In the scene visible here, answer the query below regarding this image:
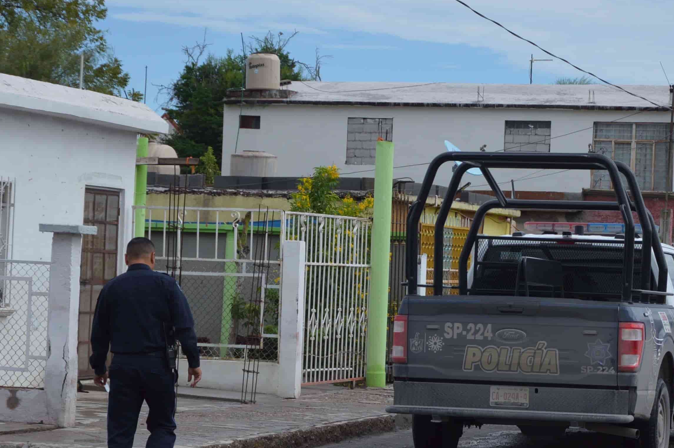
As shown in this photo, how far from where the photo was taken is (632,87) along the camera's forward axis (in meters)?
40.5

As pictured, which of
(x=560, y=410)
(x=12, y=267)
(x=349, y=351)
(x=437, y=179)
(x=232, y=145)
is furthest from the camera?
(x=232, y=145)

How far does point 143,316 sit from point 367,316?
9.35 meters

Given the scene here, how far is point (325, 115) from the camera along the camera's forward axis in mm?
40797

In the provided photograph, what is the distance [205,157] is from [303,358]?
1806 centimetres

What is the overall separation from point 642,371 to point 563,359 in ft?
2.04

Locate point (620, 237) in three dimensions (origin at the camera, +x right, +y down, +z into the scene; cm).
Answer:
(252, 12, 1214)

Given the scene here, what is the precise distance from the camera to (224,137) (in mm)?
41560

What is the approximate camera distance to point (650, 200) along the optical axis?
110ft

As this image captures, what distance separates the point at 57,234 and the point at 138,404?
332cm

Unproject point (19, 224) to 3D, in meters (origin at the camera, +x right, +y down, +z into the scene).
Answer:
(-3.31, 0.00, 14.77)

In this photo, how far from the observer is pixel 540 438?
1352 centimetres

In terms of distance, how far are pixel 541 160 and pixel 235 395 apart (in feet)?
21.8

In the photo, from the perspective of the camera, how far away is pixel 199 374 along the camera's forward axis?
866cm

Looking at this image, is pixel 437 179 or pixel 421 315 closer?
pixel 421 315

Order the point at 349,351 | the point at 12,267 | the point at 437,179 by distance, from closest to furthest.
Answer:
the point at 12,267
the point at 349,351
the point at 437,179

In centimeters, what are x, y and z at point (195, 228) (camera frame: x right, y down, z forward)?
(-182, 6, 1807)

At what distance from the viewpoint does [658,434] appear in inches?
432

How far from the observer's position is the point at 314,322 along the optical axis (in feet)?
54.4

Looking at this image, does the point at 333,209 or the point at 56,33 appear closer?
the point at 333,209

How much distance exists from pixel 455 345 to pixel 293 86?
32341 mm

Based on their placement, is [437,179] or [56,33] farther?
[56,33]

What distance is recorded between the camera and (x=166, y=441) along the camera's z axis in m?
8.79
